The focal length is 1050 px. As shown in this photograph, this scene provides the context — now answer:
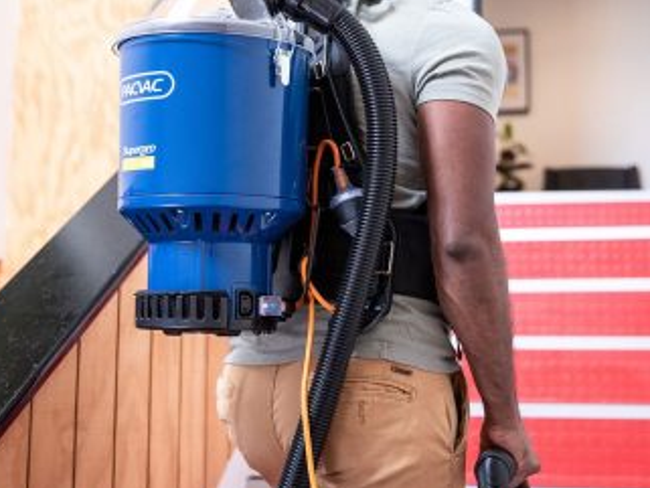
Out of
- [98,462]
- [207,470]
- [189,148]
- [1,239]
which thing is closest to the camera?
[189,148]

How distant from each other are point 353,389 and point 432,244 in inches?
6.7

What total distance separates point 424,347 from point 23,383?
0.58m

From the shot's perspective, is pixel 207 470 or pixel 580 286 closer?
pixel 207 470

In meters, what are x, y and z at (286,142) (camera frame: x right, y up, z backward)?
(-0.04, 0.10, -1.05)

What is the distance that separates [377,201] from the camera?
1028 millimetres

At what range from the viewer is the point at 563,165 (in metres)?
6.71

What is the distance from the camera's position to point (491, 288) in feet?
3.58

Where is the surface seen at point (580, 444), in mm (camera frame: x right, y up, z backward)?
(560, -439, -2310)

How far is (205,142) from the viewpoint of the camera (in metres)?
1.02

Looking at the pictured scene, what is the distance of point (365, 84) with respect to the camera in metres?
1.04

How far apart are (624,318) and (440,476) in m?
1.74

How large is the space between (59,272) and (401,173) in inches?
28.2

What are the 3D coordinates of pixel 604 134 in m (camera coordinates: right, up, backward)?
(1.78, 0.70, -6.63)

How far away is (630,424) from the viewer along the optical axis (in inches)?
90.1

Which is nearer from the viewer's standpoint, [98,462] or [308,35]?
[308,35]

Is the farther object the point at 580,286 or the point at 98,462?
the point at 580,286

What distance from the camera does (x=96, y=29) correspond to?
3.79 m

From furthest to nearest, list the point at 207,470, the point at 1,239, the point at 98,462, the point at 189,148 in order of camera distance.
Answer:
the point at 1,239 > the point at 207,470 > the point at 98,462 > the point at 189,148

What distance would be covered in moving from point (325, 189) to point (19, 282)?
2.31ft

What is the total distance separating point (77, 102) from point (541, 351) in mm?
1994

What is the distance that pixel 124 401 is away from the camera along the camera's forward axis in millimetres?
1769

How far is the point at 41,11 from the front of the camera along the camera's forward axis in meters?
3.83
